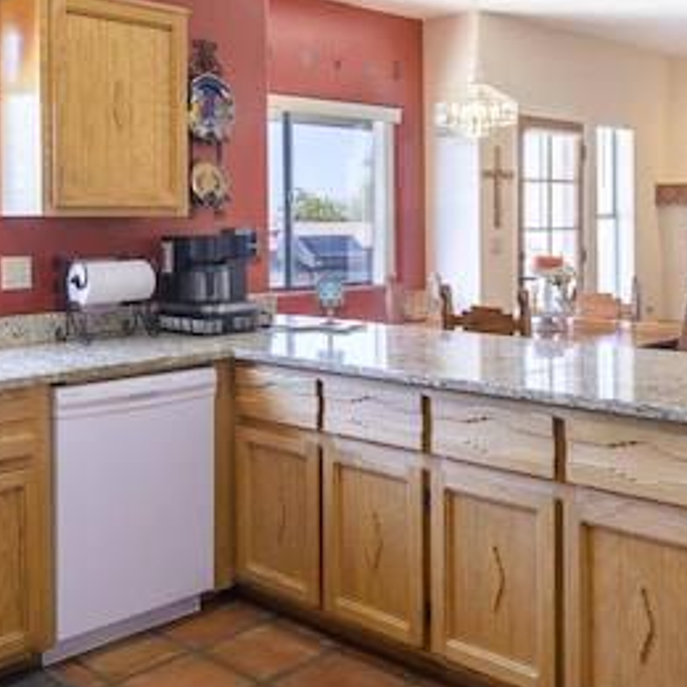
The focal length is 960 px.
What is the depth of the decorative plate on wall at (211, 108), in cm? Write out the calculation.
Edge pixels: (210, 72), (210, 142)
Real size: about 27.5 cm
Apparent size = 142 - 72 = 70 px
Depth = focal length * real size / apparent size = 960 * 27.5 / 70 = 377.1 cm
